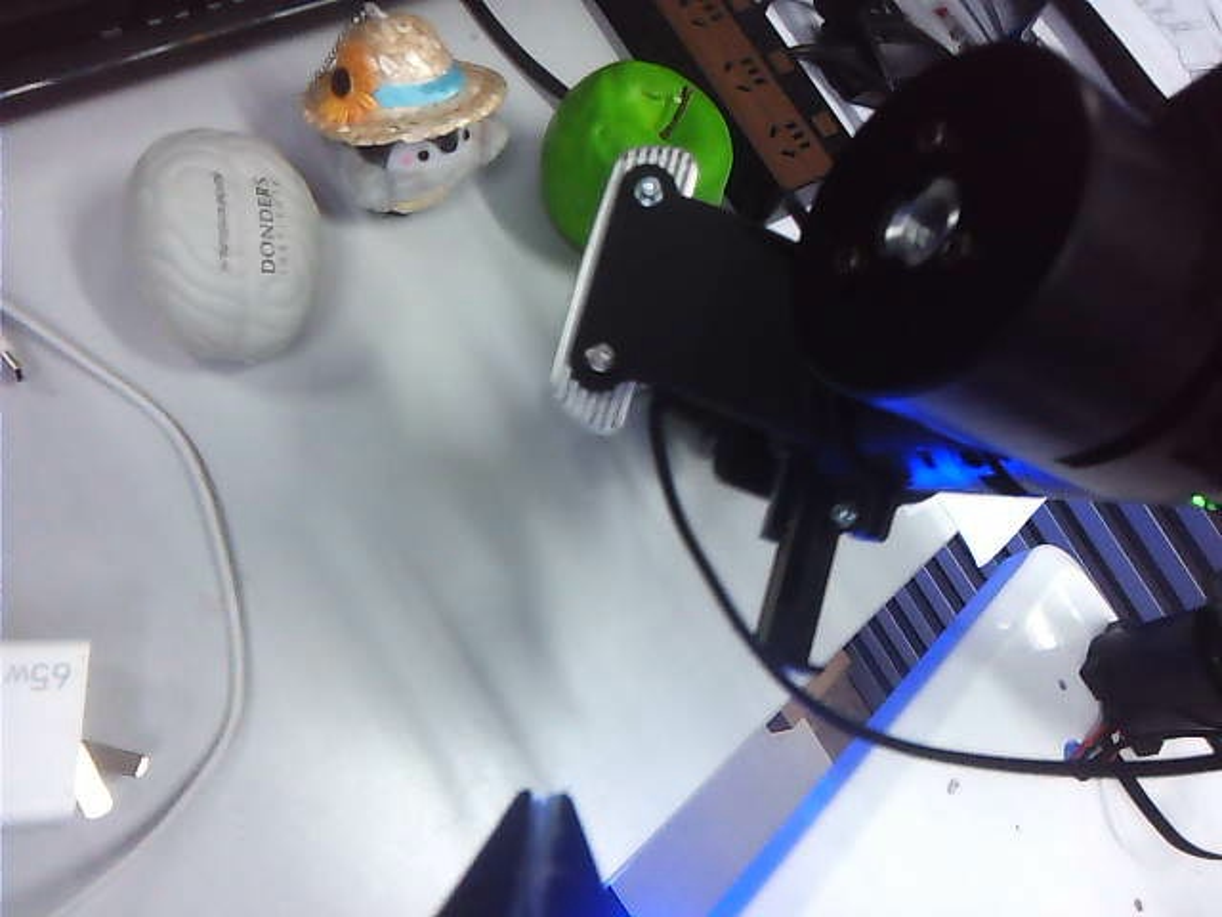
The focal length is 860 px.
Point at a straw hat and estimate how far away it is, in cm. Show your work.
Pixel: (388, 86)
Opposite edges: (335, 49), (447, 131)
Apparent size = sqrt((447 - 335)**2 + (131 - 49)**2) = 139 px
True size ~ 4.8 cm
Depth = focal length * true size / apparent size = 860 * 4.8 / 139 = 29.7 cm
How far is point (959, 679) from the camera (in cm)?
42.8
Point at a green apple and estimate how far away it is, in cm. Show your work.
Pixel: (634, 104)
Opposite edges: (543, 172), (720, 116)
Apparent size = sqrt((720 - 543)**2 + (172 - 116)**2) = 186 px
True size ~ 7.9 cm
Depth = focal length * true size / apparent size = 860 * 7.9 / 186 = 36.5 cm
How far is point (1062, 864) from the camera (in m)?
0.41
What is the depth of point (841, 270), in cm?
16.0
